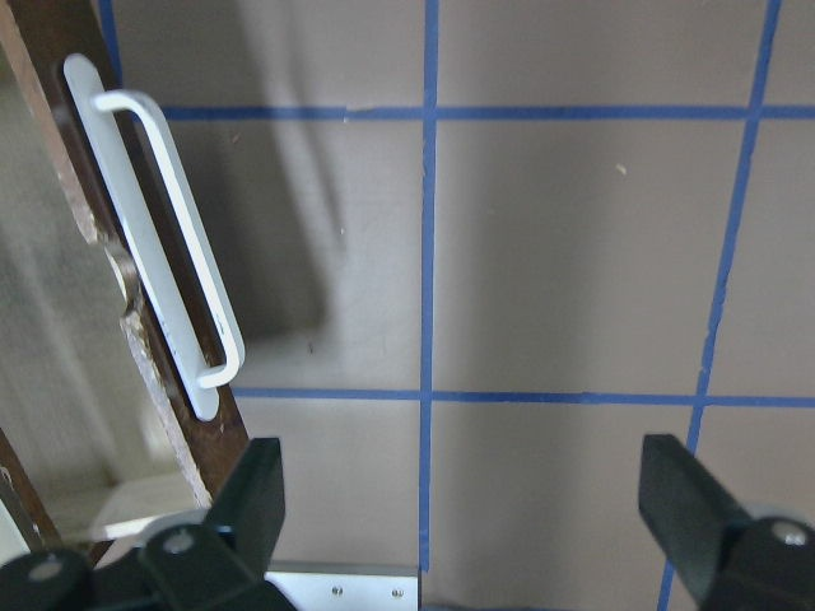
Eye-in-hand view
Question: How broad is the handle located at (97, 105), in centimeters? Roughly is fine.
Answer: around 4 cm

Question: Work out how far the handle located at (97, 105) is from the camera's viewpoint. (in centimeters) Roughly is fine.
Answer: around 30 cm

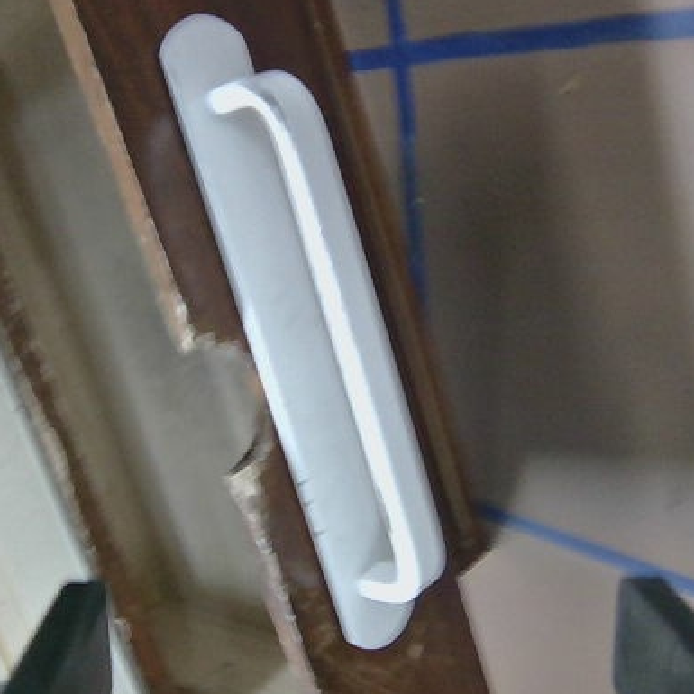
Question: Work out how far the drawer is from the camera's viewpoint. (in centimeters) Roughly is fine.
Answer: around 30 cm

